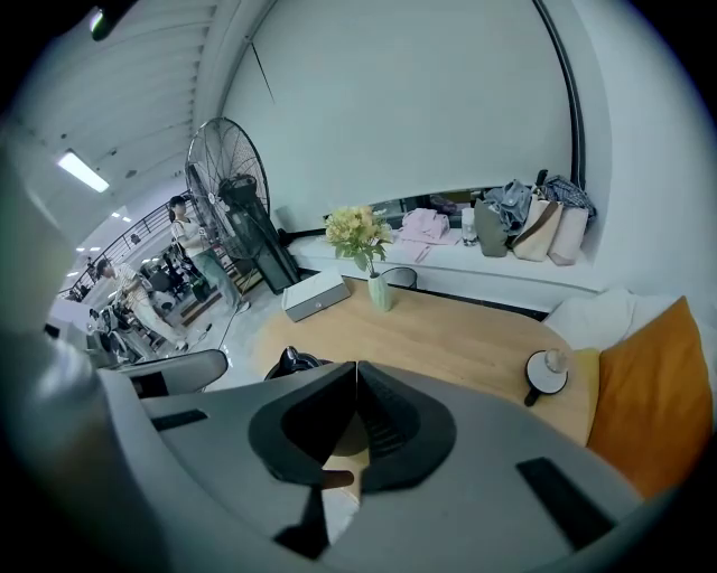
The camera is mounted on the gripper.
Prompt: distance from camera to the point at column 291, row 240? (Unit: inches) Leave out the unit.
Response: 81.0

Prompt: how far behind the point at column 431, row 370, depth-wise, is the point at column 272, row 152? (Unit: inches) Leave out the unit.
Response: 36.5

Prompt: what's the real distance the point at column 454, row 163 to the teapot at column 290, row 360
(Unit: inches) Leave out the unit.
Response: 39.2

Prompt: Tell me the distance from the viewpoint to the point at column 439, row 340. (Unit: inches) Leave out the unit.
Response: 14.3

Prompt: Estimate how far from the lens the point at column 454, row 163 is. (Unit: inches) Leave out the unit.
Response: 25.9

